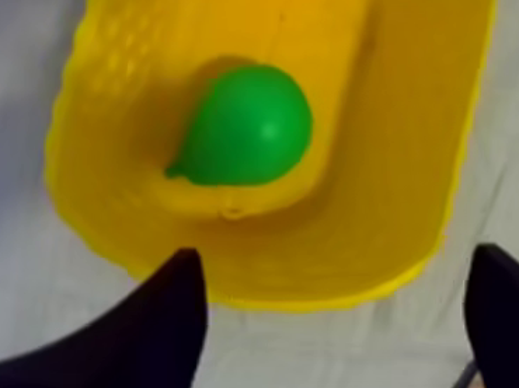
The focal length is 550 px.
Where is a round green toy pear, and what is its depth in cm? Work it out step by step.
Pixel: (246, 143)
Opposite edges: (224, 185), (281, 71)
Size in the image = sqrt((281 - 224)^2 + (185 - 71)^2) = 127 px
Physical size ≈ 7.7 cm
Depth = focal length * physical size / size in the image = 550 * 7.7 / 127 = 33.3 cm
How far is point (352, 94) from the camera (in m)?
0.36
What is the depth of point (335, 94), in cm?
36.3
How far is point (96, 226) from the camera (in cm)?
22.1
